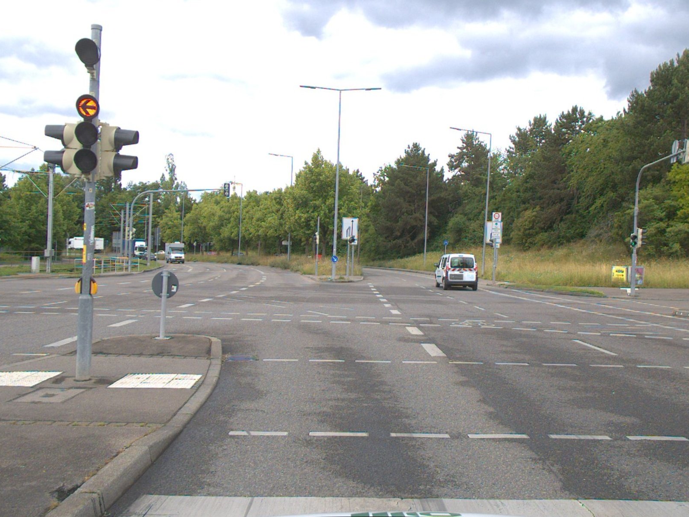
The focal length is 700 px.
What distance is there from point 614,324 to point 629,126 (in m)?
44.0

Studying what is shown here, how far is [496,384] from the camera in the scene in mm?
8334

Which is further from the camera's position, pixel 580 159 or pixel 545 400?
pixel 580 159

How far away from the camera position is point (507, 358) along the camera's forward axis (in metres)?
10.6

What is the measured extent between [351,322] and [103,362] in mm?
7557

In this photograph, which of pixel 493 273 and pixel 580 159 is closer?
pixel 493 273

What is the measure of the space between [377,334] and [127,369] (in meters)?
5.74

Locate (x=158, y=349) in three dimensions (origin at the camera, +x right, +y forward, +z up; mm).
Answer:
(-2749, 10414, -1285)

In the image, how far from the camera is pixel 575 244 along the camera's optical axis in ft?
217

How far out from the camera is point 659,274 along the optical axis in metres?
38.0

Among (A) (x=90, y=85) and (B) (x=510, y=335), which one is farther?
(B) (x=510, y=335)

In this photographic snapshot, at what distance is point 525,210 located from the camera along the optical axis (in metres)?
75.4

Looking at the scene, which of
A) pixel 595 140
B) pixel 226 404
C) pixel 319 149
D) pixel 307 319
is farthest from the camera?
pixel 319 149

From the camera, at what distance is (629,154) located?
53.8 m

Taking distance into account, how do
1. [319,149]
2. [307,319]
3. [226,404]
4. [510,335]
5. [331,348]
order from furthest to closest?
[319,149] > [307,319] > [510,335] > [331,348] > [226,404]

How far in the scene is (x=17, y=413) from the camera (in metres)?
6.58

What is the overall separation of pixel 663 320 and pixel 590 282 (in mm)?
21058

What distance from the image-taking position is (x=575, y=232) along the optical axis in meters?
67.9

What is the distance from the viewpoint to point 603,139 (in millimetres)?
64669

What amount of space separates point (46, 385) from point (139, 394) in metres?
1.20

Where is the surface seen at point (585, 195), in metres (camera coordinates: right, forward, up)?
(23.54, 67.19, 5.89)

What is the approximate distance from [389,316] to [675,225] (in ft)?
119

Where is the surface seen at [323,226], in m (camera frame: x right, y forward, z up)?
(-1.91, 64.05, 2.78)
